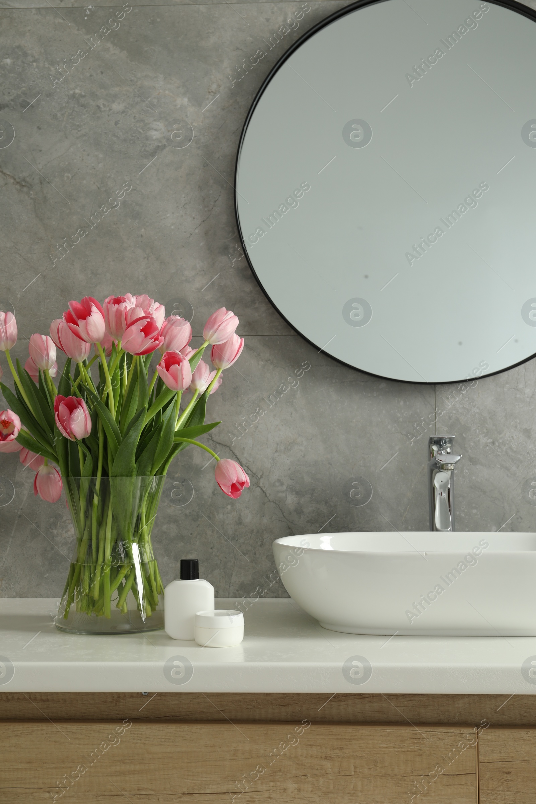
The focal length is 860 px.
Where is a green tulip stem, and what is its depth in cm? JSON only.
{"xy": [108, 387], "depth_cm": 115.6}
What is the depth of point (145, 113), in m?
1.432
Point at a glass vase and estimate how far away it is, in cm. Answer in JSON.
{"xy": [113, 557], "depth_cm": 113.5}
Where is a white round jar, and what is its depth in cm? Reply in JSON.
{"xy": [218, 628], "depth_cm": 105.4}
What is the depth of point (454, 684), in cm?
96.4
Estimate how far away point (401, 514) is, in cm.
138.3
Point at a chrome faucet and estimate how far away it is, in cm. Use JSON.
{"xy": [441, 482], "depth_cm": 131.5}
